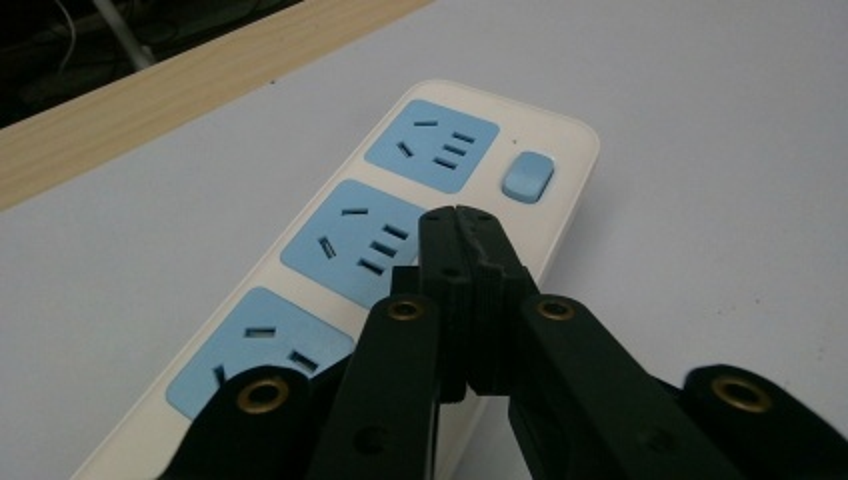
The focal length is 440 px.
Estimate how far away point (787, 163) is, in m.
0.168
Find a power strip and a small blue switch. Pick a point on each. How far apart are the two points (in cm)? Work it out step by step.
Power strip: pixel (463, 147), depth ≈ 14.1 cm
Small blue switch: pixel (531, 169), depth ≈ 13.2 cm
Gap in the image plane ≈ 2.2 cm
Depth gap = 14.1 - 13.2 = 0.9 cm
Straight-line distance = √(gap in the image plane² + depth gap²) = √(2.2² + 0.9²) = 2.4 cm
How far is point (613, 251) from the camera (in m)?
0.151
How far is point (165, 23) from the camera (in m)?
1.376
